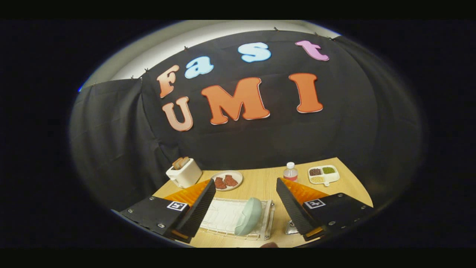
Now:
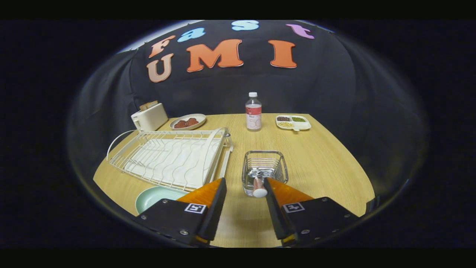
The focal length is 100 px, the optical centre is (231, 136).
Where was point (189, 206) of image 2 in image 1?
on the gripper
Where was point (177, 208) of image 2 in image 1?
on the gripper
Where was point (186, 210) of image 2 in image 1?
on the gripper
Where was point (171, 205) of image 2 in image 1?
on the gripper
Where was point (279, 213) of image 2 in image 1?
on the gripper
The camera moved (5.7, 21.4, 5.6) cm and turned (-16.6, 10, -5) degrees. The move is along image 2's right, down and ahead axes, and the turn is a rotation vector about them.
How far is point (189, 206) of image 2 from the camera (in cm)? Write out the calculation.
In image 1: it moves with the camera, so can't triangulate
Estimated depth ≈ 6.6 cm
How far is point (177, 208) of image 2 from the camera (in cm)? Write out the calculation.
In image 1: it moves with the camera, so can't triangulate
Estimated depth ≈ 6.0 cm
